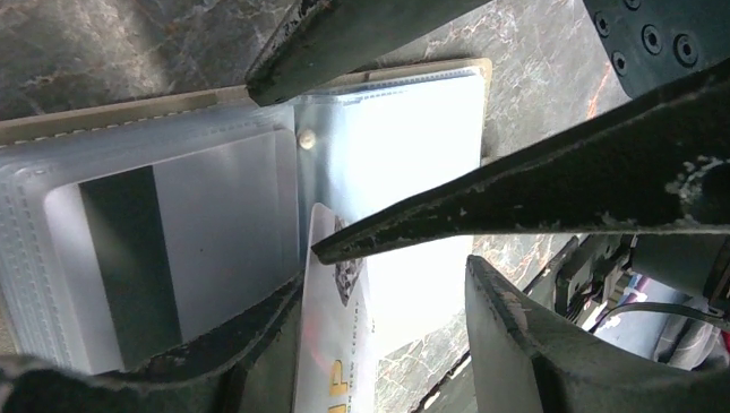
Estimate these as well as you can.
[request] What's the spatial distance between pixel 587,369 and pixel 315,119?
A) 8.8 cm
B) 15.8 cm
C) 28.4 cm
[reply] A
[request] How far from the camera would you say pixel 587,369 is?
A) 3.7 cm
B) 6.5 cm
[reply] B
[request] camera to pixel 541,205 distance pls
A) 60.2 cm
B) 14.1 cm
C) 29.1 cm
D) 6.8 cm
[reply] D
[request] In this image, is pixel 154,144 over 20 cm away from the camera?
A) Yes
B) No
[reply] B
